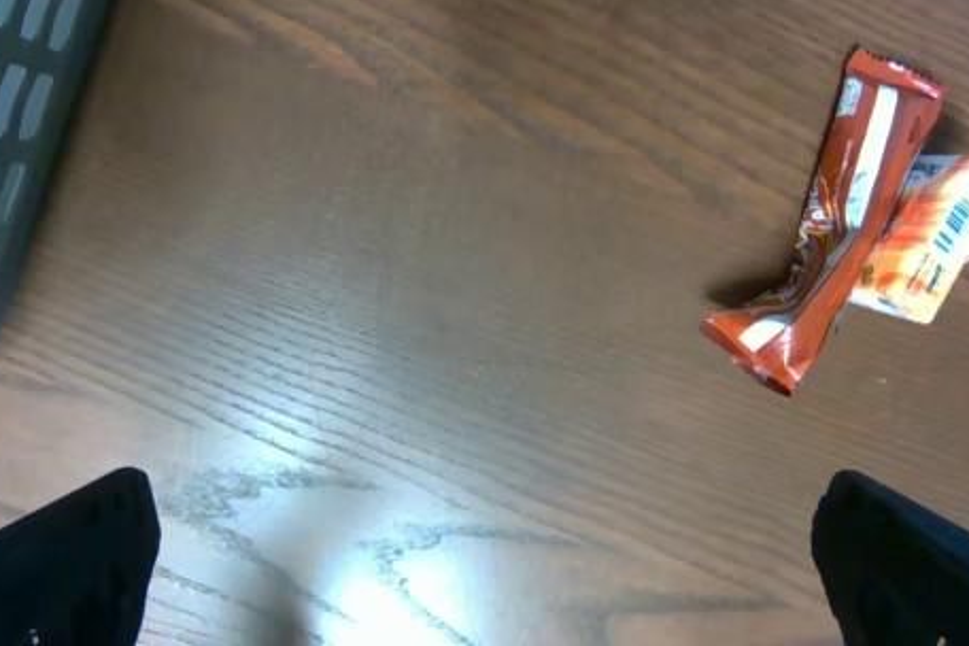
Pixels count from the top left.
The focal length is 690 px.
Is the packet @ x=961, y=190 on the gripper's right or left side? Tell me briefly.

The packet @ x=961, y=190 lies to the gripper's right.

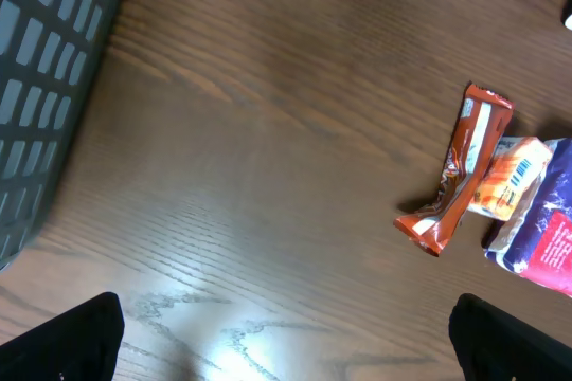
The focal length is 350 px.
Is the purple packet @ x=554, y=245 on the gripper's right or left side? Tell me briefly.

The purple packet @ x=554, y=245 lies to the gripper's right.

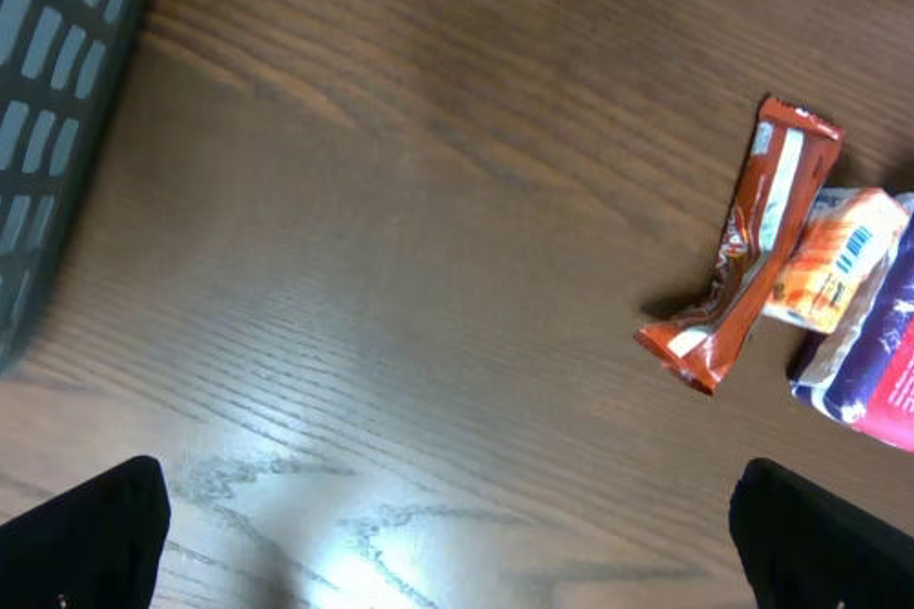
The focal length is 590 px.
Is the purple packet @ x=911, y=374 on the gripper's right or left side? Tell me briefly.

The purple packet @ x=911, y=374 lies to the gripper's right.

